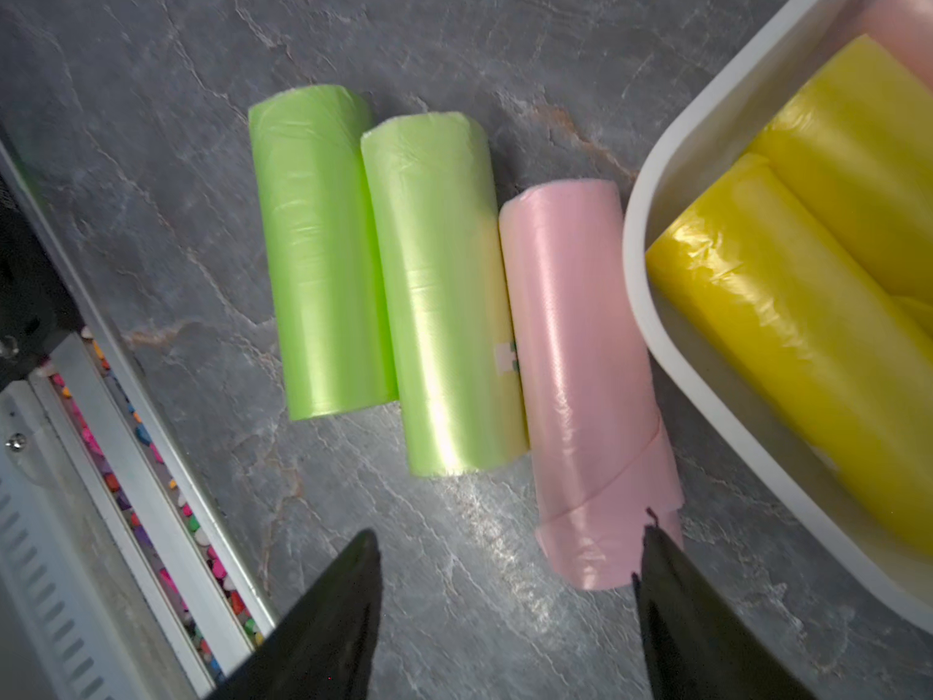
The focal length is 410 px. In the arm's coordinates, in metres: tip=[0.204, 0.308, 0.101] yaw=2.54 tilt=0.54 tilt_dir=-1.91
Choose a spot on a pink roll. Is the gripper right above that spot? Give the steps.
Pink roll: at (603, 458)
Where the gripper would land: (528, 489)
Offset right in the image ≈ 0.025 m
Offset up in the image ≈ 0.013 m
Image right, in the arm's axes = (cos(yaw), sin(yaw)) = (cos(2.54), sin(2.54)) = (-0.824, 0.566)
Image up, in the arm's axes = (-sin(yaw), cos(yaw)) = (-0.566, -0.824)
Move = offset right * image right + offset up * image up = 0.025 * (-0.824, 0.566) + 0.013 * (-0.566, -0.824) = (-0.028, 0.003) m
Goal = tip + move = (0.204, 0.308) + (-0.028, 0.003) = (0.176, 0.311) m
Distance to move = sqrt((-0.028)^2 + 0.003^2) = 0.028 m
Lined up (within 0.02 m)? 0.028 >= 0.02, so no
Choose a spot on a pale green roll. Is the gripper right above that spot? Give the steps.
Pale green roll: at (427, 159)
Where the gripper would land: (528, 489)
Offset right in the image ≈ -0.038 m
Offset up in the image ≈ 0.111 m
Image right, in the arm's axes = (cos(yaw), sin(yaw)) = (cos(2.54), sin(2.54)) = (-0.824, 0.566)
Image up, in the arm's axes = (-sin(yaw), cos(yaw)) = (-0.566, -0.824)
Move = offset right * image right + offset up * image up = -0.038 * (-0.824, 0.566) + 0.111 * (-0.566, -0.824) = (-0.032, -0.113) m
Goal = tip + move = (0.204, 0.308) + (-0.032, -0.113) = (0.172, 0.195) m
Distance to move = sqrt((-0.032)^2 + (-0.113)^2) = 0.117 m
Lined up (within 0.02 m)? 0.117 >= 0.02, so no
